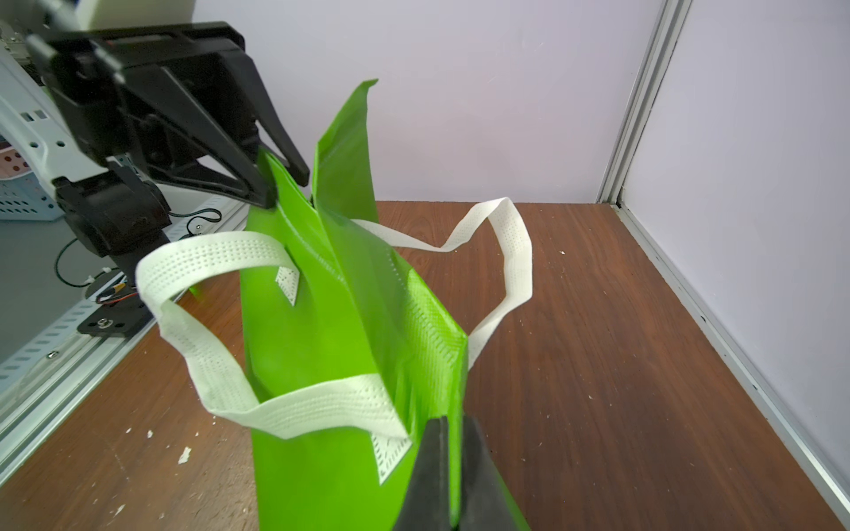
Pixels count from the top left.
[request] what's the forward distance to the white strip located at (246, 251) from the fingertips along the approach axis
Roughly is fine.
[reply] 6 cm
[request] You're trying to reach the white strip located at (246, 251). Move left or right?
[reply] left
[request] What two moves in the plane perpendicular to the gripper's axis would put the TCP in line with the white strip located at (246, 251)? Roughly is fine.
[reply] left 9 cm, up 3 cm
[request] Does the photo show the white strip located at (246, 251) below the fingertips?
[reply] no
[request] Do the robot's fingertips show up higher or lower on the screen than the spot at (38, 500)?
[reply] higher
